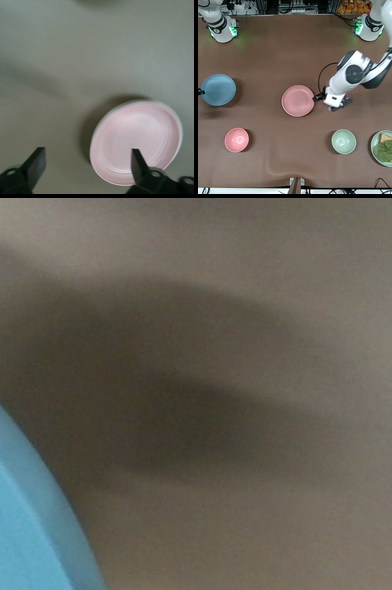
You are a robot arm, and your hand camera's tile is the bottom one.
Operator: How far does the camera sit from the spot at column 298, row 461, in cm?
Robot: 22.5 centimeters
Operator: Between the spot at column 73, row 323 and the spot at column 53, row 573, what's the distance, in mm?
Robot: 107 millimeters
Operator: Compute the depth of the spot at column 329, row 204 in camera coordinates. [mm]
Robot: 187 millimeters
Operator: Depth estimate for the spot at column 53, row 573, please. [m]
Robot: 0.149 meters
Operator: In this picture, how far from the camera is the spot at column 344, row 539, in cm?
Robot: 23.4 centimeters
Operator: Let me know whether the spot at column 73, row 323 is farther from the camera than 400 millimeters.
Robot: no
